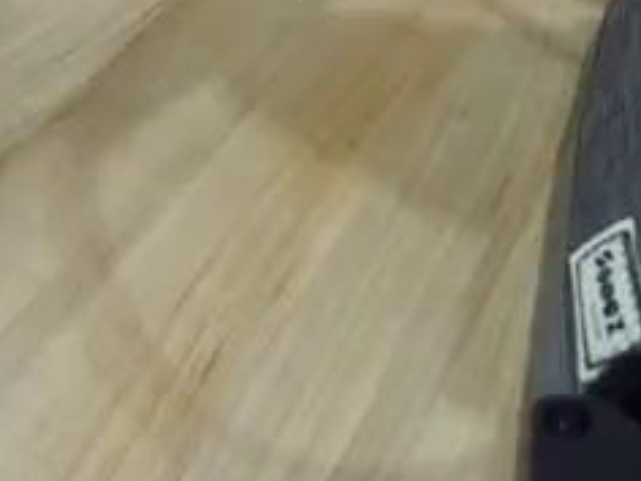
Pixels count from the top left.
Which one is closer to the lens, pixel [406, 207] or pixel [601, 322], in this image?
pixel [601, 322]
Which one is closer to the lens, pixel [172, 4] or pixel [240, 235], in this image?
pixel [240, 235]
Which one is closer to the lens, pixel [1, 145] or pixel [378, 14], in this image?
pixel [1, 145]
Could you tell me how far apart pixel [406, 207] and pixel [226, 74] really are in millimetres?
74 mm
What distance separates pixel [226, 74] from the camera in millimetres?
322 mm
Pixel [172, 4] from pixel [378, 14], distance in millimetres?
67 mm
